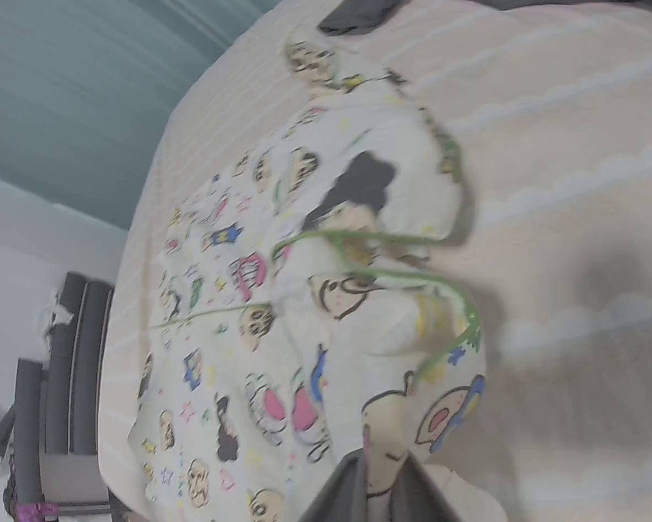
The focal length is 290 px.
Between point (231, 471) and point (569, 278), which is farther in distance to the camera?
point (231, 471)

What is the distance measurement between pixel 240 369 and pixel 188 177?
462 millimetres

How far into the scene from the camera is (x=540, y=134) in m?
0.147

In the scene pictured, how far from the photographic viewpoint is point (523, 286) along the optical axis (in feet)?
0.415

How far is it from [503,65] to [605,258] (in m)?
0.177

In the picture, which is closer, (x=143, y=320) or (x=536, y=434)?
(x=536, y=434)

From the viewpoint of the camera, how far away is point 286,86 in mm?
420

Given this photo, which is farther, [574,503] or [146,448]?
[146,448]

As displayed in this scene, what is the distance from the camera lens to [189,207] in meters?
0.448

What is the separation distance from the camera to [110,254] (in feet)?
6.565

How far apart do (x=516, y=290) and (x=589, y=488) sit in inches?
4.16

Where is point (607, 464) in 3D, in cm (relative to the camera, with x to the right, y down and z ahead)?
(12.3, 8.7, 6.8)

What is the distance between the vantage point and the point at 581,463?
7.6 cm

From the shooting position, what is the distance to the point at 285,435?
184 millimetres

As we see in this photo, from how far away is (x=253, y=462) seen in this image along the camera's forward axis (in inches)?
7.59

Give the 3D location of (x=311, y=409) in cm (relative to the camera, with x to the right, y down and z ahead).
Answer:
(-1.2, 9.9, 17.8)

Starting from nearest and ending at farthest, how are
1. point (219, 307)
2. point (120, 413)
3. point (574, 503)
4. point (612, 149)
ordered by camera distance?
1. point (574, 503)
2. point (612, 149)
3. point (219, 307)
4. point (120, 413)

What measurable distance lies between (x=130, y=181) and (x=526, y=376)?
7.535 ft

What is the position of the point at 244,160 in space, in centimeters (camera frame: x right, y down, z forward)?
(-11.0, -13.4, 38.0)

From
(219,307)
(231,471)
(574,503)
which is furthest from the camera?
(219,307)

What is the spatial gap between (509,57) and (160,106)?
1747 mm

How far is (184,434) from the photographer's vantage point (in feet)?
0.877
